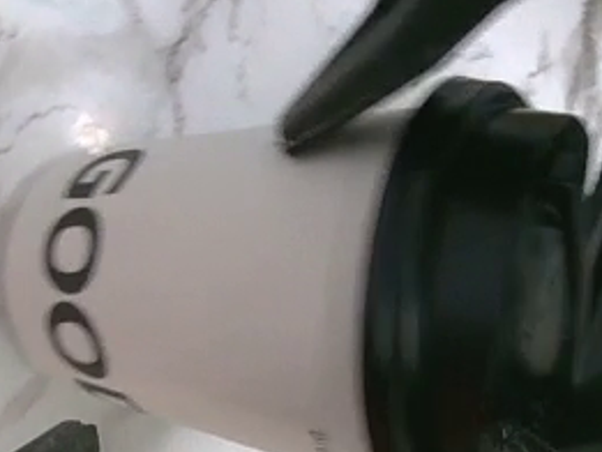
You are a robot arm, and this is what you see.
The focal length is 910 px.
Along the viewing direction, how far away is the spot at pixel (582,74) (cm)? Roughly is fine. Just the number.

42

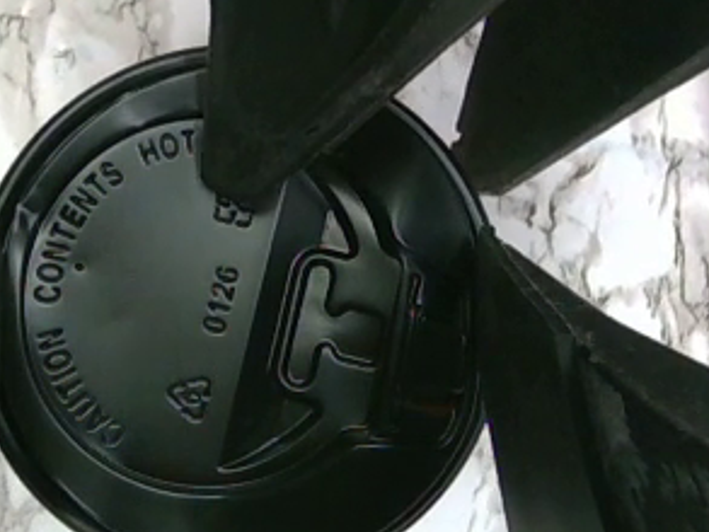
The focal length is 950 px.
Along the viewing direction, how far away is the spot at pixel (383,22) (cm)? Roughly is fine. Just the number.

12

